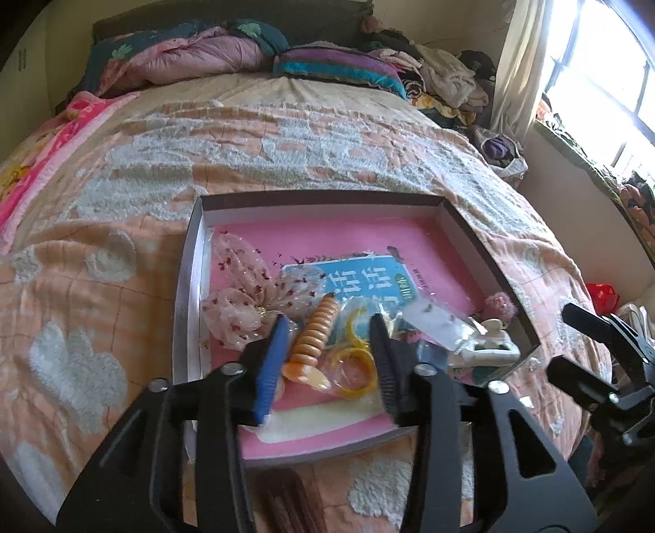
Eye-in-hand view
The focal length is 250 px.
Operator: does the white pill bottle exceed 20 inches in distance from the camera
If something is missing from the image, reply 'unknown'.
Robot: unknown
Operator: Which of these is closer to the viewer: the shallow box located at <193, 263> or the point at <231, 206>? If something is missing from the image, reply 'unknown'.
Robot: The shallow box located at <193, 263>.
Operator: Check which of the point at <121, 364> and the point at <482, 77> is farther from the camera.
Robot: The point at <482, 77>.
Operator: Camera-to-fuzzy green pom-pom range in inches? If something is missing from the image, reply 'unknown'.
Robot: unknown
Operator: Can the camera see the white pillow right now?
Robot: No.
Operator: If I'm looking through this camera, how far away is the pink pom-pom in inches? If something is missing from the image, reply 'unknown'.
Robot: About 7.8 inches.
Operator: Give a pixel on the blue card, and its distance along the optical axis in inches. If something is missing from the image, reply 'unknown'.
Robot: <360, 279>, 9.0 inches
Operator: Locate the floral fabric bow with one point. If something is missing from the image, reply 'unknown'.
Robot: <246, 295>
